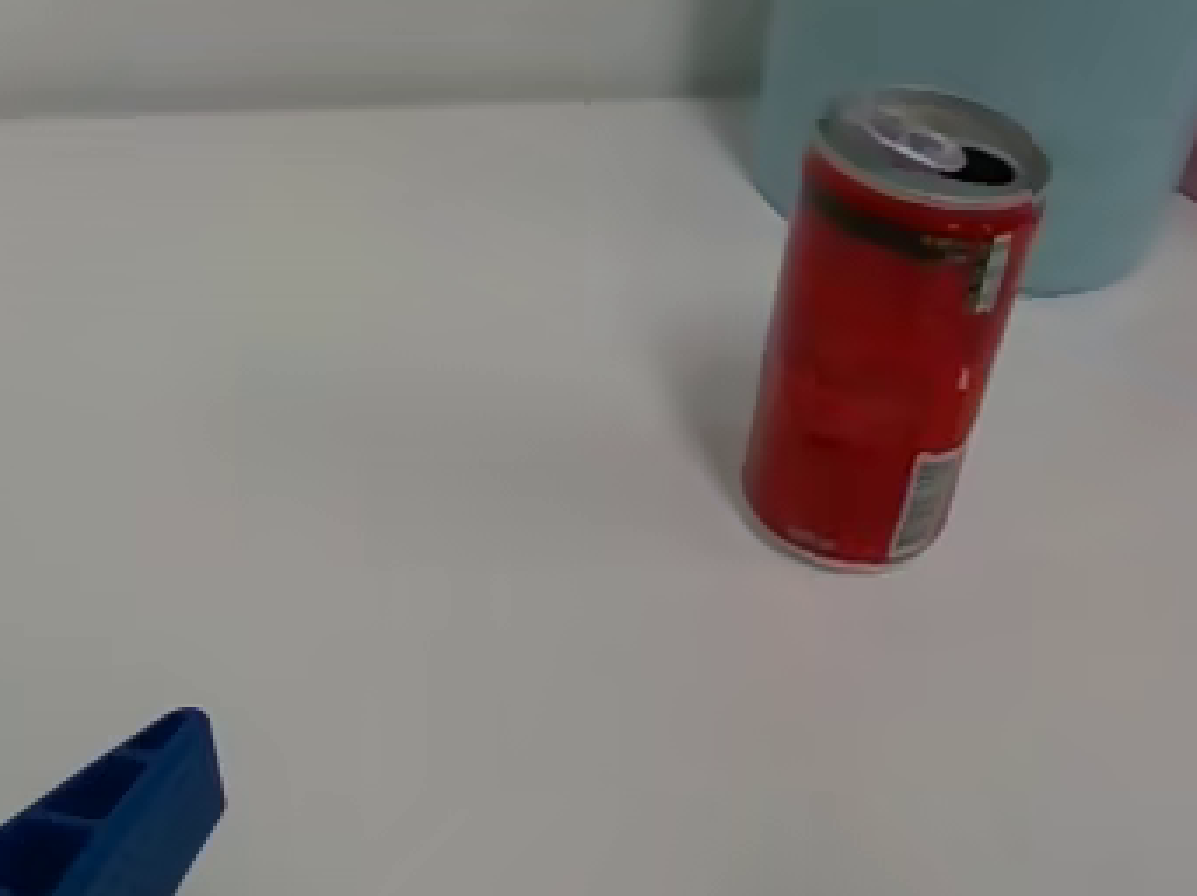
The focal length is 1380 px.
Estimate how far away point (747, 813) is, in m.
0.258
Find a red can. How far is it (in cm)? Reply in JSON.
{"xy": [908, 246], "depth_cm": 27.4}
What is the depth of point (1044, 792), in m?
0.272
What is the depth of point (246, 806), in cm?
24.6
